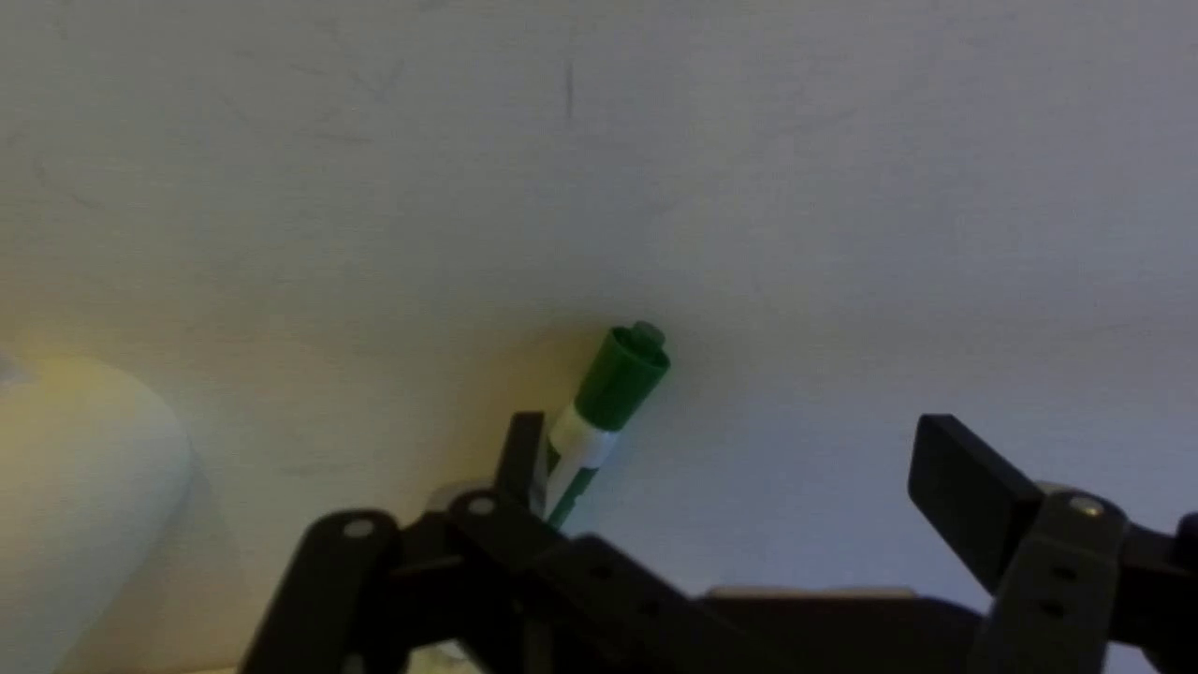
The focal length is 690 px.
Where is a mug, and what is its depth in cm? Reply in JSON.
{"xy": [84, 505], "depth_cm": 17.0}
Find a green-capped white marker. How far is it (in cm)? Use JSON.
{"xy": [612, 387], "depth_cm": 18.0}
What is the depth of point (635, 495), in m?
0.210
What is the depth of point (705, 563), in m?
0.219
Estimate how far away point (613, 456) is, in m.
0.204
